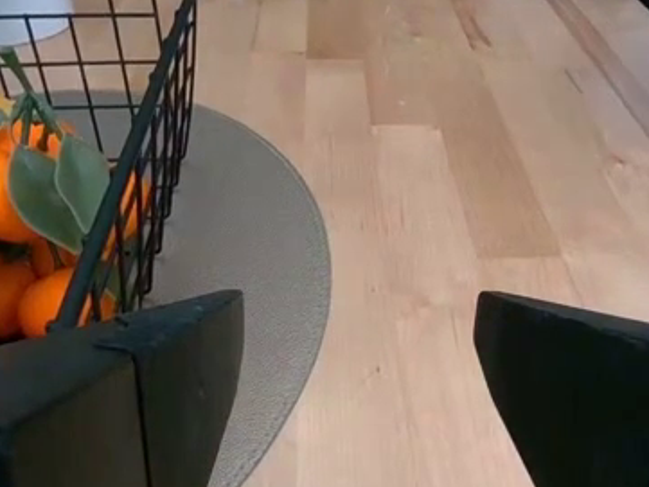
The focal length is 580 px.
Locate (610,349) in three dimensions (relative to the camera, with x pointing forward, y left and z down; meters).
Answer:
(0.075, -0.036, 0.013)

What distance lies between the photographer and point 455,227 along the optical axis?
1.126 ft

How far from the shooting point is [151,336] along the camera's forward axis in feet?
0.22

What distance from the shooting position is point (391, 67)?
47.8cm

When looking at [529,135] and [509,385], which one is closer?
[509,385]

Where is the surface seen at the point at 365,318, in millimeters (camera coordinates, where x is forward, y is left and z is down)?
(286, -20, 37)

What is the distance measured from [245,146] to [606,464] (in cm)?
35.1

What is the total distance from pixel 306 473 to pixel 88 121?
0.32m

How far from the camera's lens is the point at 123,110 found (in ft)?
1.43

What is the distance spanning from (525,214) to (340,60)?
8.81 inches

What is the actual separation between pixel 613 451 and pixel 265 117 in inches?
15.11

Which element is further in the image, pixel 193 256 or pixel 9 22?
pixel 9 22

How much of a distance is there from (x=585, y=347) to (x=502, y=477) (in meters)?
0.17

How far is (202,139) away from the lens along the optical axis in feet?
1.33

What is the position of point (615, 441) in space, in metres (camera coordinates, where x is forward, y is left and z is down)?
(0.074, -0.036, 0.025)

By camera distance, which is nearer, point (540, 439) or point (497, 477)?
point (540, 439)

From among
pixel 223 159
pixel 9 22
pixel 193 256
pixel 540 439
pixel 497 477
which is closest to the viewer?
pixel 540 439

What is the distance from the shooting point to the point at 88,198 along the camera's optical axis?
0.21 m

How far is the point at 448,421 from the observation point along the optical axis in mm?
243

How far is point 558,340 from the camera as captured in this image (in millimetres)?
85

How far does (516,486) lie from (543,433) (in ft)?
0.50

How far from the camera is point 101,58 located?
50.4cm

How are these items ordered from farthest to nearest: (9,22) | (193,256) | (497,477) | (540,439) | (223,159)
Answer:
(9,22) → (223,159) → (193,256) → (497,477) → (540,439)
